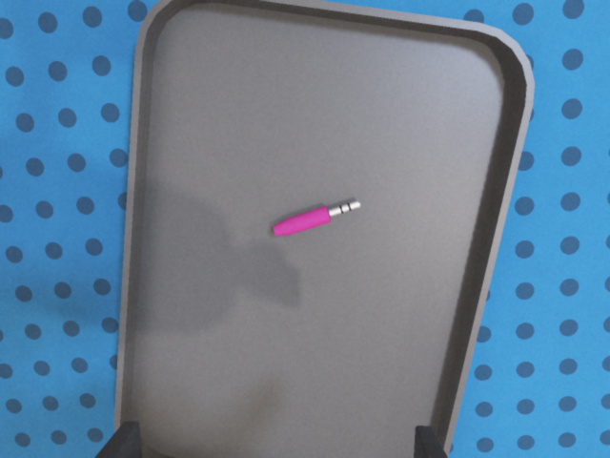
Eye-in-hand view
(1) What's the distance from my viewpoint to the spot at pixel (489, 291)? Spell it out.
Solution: one hundred ninety-five millimetres
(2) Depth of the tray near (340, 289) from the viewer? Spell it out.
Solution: one hundred ninety-four millimetres
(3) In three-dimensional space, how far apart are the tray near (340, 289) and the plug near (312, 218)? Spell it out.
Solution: thirty-seven millimetres
